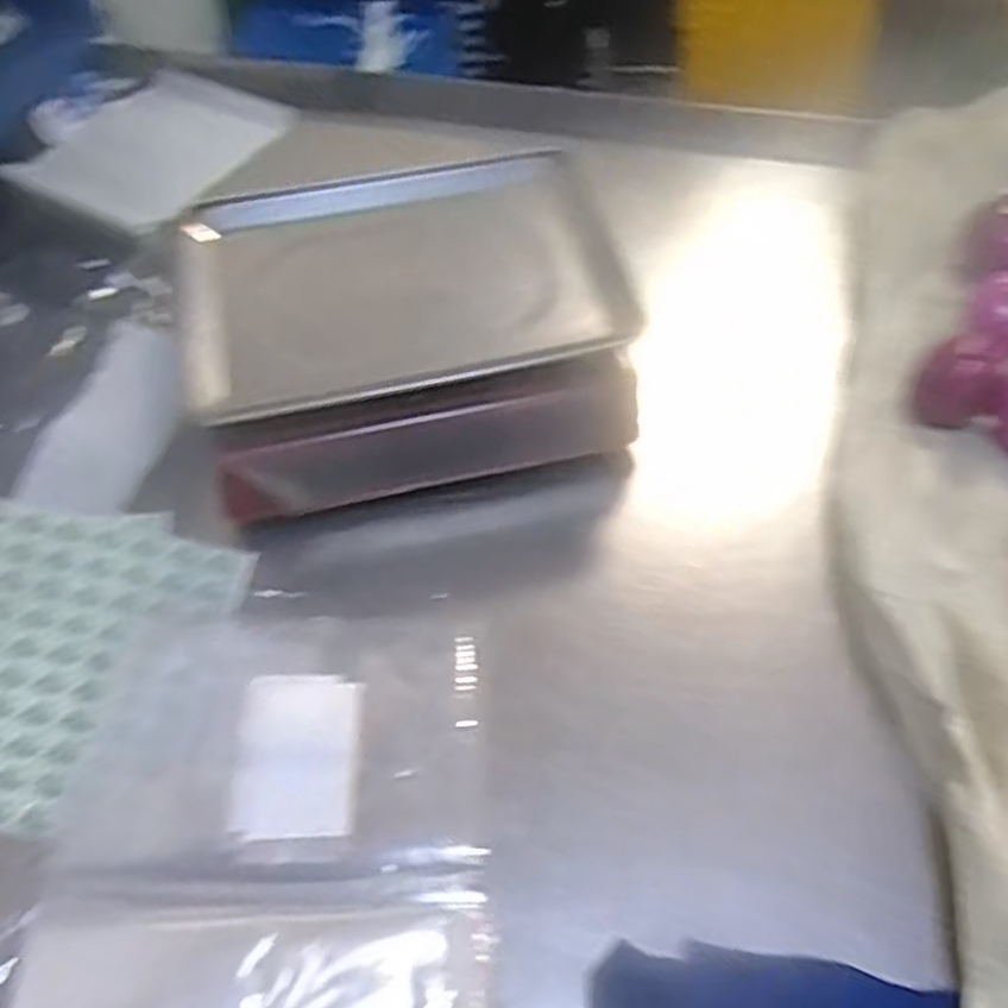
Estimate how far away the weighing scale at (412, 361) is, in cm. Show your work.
Endpoints: (182, 373), (636, 288)
Physical size ≈ 36.5 cm
Apparent size = √((636 - 182)² + (373 - 288)²) = 462 px
Focal length ≈ 870 px
Distance = focal length × physical size / apparent size = 870 × 36.5 / 462 = 68.7 cm
